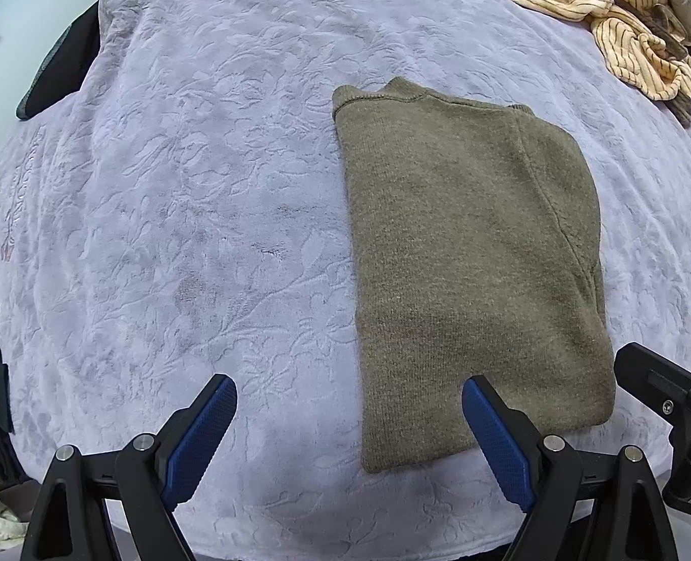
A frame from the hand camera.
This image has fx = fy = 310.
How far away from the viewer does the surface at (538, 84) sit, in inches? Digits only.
10.0

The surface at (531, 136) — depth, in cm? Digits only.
19.4

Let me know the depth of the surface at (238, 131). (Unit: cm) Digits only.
25.2

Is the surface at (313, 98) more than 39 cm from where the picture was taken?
No.

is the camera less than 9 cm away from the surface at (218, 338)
No.

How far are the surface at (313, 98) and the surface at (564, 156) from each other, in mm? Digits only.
221

